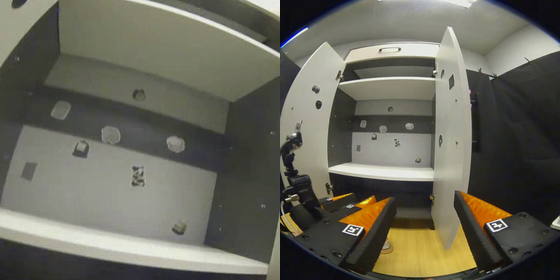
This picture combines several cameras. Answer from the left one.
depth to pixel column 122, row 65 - 25.3 in
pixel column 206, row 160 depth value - 24.8 in
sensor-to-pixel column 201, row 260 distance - 11.8 in
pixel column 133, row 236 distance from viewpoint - 19.5 in
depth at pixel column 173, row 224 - 22.6 in
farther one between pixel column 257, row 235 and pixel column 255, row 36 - pixel column 255, row 36
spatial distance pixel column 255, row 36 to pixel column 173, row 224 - 23.9 in
